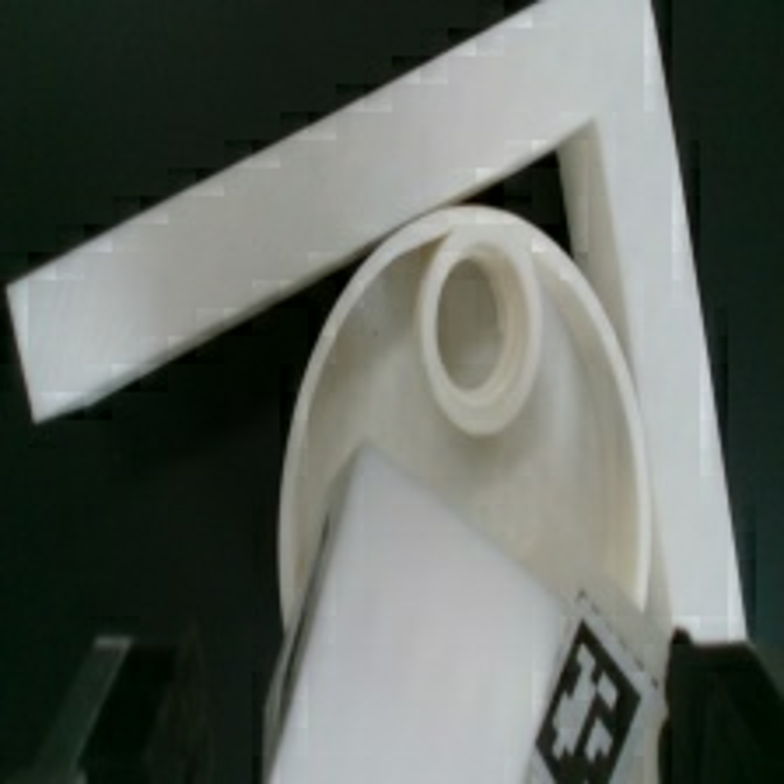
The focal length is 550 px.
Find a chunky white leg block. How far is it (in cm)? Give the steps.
Pixel: (428, 656)
Endpoints: (309, 612), (548, 680)
Span in pixels = √((548 - 309)² + (680 - 612)²) = 248 px
Actual span ≈ 3.6 cm
Depth = focal length · actual span / span in pixels = 550 · 3.6 / 248 = 8.0 cm
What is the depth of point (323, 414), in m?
0.160
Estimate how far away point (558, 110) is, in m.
0.146
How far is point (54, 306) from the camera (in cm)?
13.6
